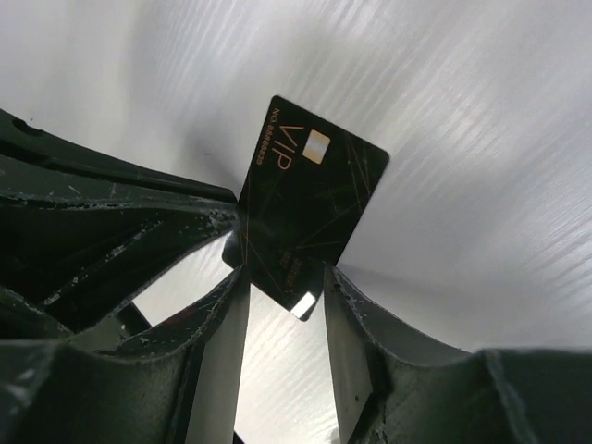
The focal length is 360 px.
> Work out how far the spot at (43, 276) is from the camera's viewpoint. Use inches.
About 4.8 inches.
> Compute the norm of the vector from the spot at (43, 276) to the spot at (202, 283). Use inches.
About 3.2 inches.
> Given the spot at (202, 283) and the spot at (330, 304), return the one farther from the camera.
The spot at (202, 283).
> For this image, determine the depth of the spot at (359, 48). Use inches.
About 4.7 inches.
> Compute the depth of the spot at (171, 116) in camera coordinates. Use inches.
About 6.8 inches.
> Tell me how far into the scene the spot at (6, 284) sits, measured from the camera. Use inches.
About 4.4 inches.
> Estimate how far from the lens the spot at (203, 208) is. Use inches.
About 5.7 inches.
